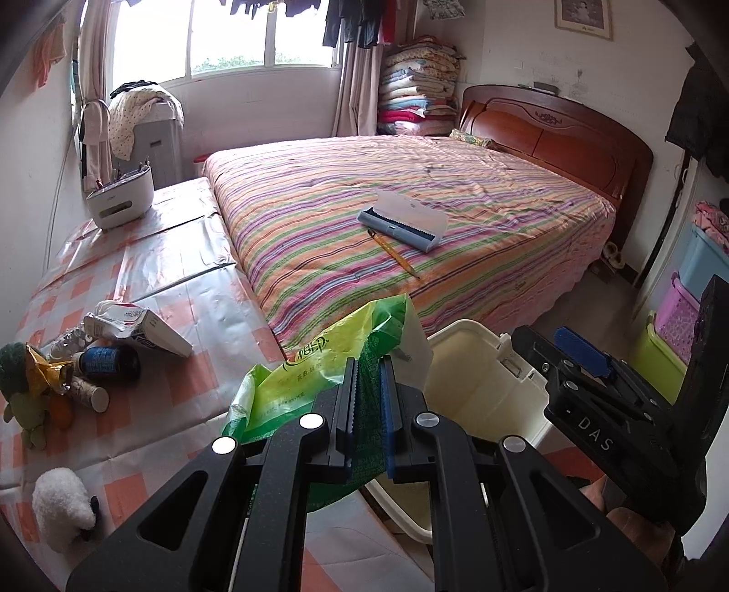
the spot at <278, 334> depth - 349 mm
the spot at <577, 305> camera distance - 1182 mm
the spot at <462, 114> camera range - 2021 mm
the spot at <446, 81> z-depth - 1985 mm
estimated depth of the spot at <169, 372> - 244 mm
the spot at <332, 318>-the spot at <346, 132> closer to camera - The spot at <332, 318>
